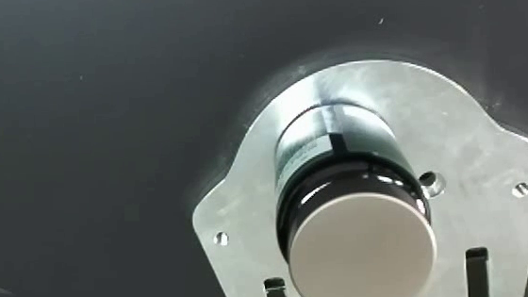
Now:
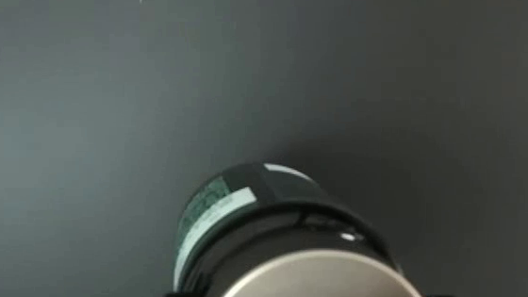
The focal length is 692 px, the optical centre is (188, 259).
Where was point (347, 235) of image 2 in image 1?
moved
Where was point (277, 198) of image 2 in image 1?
moved
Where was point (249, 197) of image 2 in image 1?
moved
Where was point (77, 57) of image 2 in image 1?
out of view
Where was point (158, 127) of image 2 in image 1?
out of view
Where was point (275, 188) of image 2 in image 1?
moved
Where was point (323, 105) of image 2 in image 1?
out of view
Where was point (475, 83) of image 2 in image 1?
out of view
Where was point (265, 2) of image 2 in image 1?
out of view
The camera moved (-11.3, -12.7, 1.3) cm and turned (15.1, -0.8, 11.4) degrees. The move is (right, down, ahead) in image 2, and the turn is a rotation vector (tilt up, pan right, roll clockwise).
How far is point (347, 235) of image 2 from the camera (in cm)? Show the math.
Same point in image 1: it moved, so can't triangulate
Depth by eye ≈ 17.1 cm
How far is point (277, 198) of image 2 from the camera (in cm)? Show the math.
Same point in image 1: it moved, so can't triangulate
Depth by eye ≈ 19.4 cm
